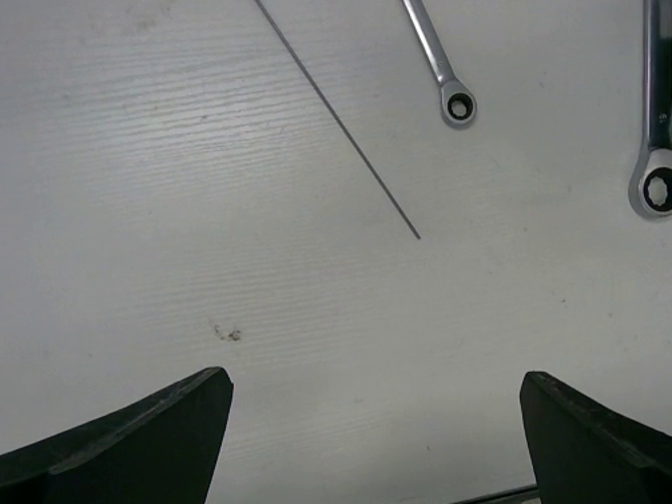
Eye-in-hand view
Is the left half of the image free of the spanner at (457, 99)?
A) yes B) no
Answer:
A)
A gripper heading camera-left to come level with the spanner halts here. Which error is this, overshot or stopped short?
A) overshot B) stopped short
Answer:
A)
